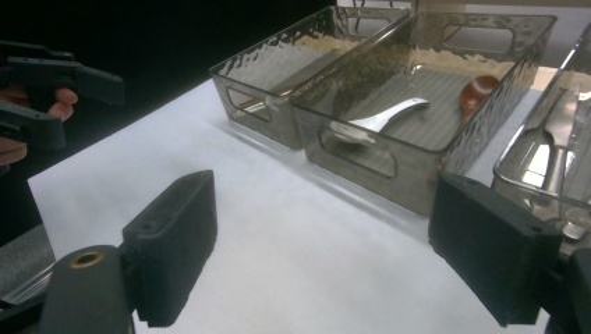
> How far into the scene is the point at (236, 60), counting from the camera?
about 0.428 metres
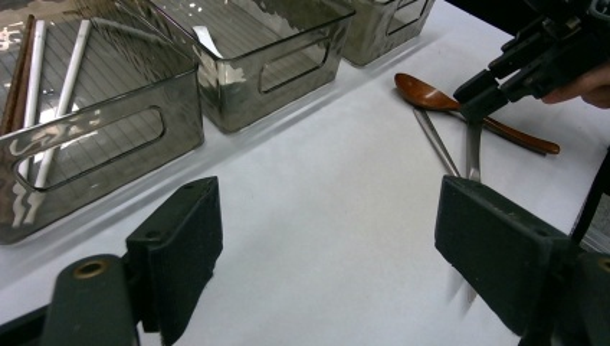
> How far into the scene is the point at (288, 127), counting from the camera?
about 0.295 metres
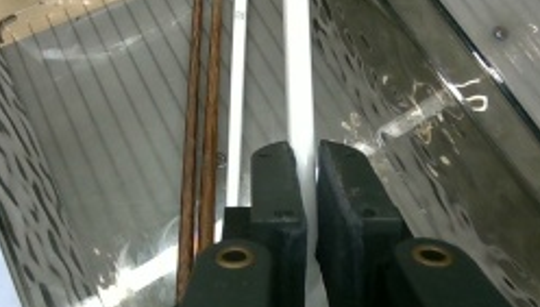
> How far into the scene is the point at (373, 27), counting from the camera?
about 0.203 metres
